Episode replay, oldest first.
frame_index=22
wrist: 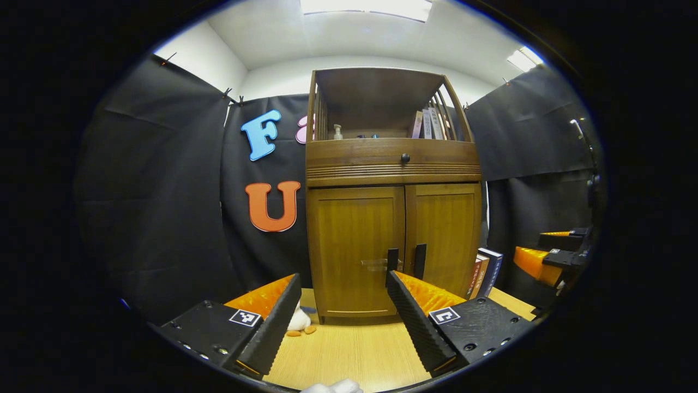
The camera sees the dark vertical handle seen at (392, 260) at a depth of 43 cm.
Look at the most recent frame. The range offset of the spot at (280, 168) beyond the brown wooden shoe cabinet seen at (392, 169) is 42 cm.
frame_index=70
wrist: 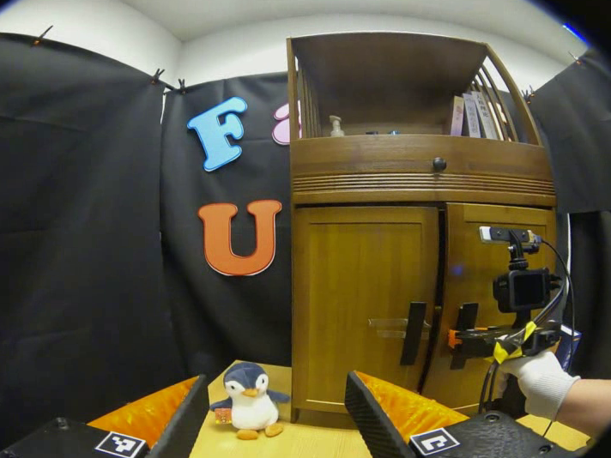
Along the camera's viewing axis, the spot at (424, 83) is 70 cm out.
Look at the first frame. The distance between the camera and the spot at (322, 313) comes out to 47 cm.
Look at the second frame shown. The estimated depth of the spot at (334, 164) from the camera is 49 cm.
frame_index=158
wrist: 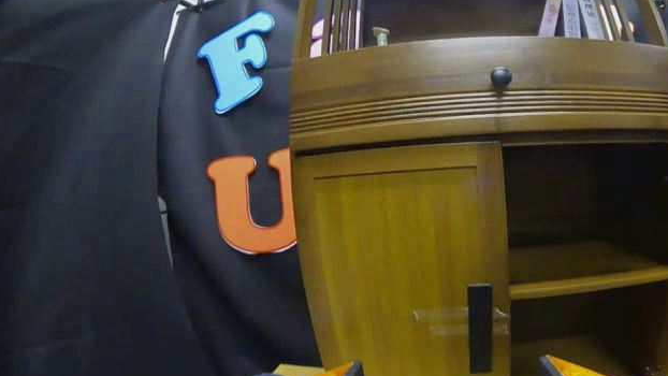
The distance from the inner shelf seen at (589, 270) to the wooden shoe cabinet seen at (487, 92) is 32 cm.
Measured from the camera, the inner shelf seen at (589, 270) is 37 cm away.
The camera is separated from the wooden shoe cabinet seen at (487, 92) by 36 cm.
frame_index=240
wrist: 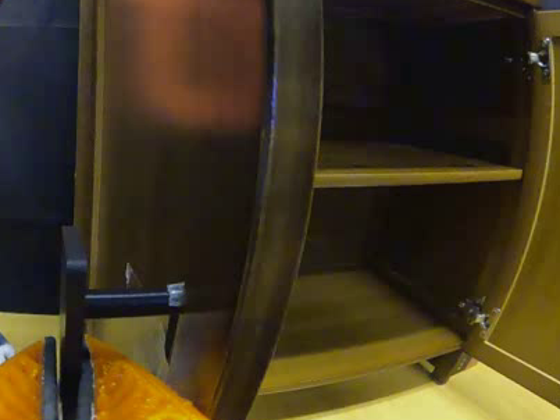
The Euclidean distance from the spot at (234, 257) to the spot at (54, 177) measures 66 cm.
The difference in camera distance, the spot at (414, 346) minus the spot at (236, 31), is 50 cm.
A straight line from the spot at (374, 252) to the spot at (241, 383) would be 76 cm long.
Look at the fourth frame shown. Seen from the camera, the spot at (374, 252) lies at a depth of 86 cm.
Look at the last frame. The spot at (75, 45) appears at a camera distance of 62 cm.
